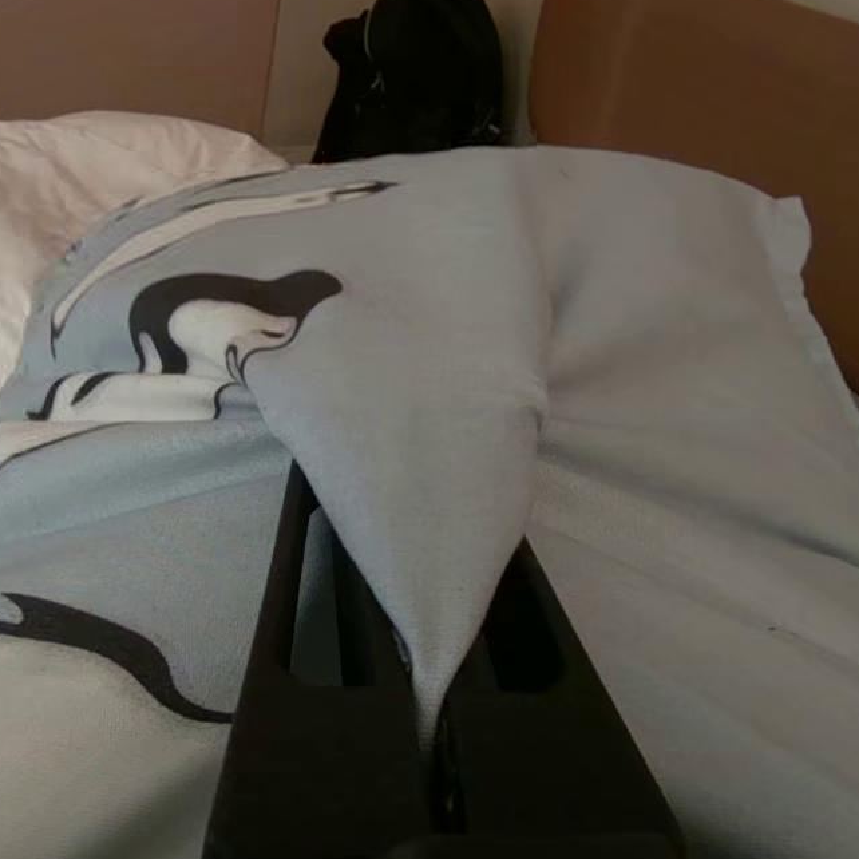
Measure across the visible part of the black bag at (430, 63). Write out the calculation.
Physical size ≈ 30.5 cm
Endpoints: (339, 74), (501, 56)
Apparent size = √((501 − 339)² + (74 − 56)²) = 163 px
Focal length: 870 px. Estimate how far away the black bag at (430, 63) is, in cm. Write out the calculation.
Depth = focal length × physical size / apparent size = 870 × 30.5 / 163 = 162.8 cm
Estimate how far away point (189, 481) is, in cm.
13.5
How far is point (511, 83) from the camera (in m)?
1.64
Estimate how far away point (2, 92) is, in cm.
194.0
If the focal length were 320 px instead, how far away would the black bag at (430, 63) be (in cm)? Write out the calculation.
Depth = focal length × physical size / apparent size = 320 × 30.5 / 163 = 59.9 cm
